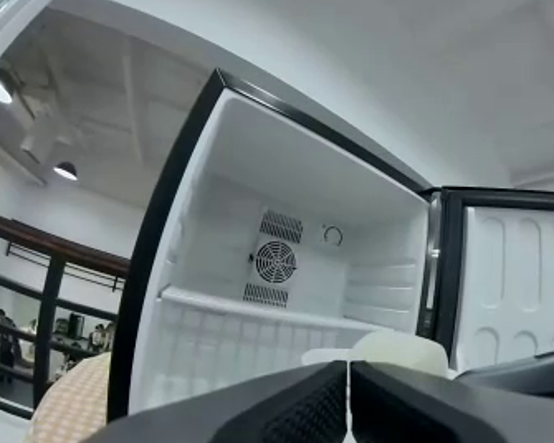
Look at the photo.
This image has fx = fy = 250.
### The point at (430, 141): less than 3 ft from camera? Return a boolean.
false

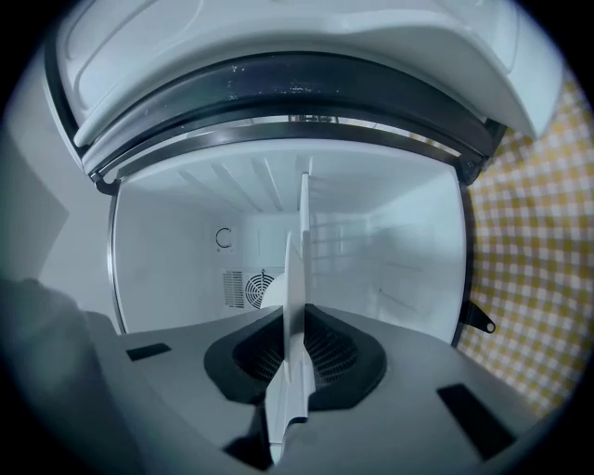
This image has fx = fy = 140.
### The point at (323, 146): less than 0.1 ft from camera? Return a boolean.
false

